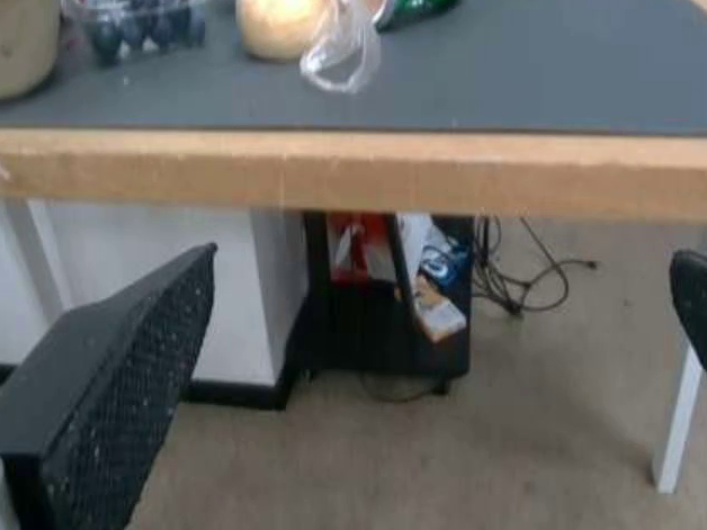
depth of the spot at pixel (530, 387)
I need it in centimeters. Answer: 119.9 cm
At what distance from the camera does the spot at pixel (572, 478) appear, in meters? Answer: 1.023 m
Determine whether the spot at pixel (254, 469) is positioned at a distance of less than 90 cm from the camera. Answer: nope
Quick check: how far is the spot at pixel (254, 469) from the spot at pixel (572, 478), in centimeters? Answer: 62.1 cm
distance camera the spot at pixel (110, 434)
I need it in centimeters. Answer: 7.6 cm
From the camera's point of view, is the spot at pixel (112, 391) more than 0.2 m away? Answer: nope
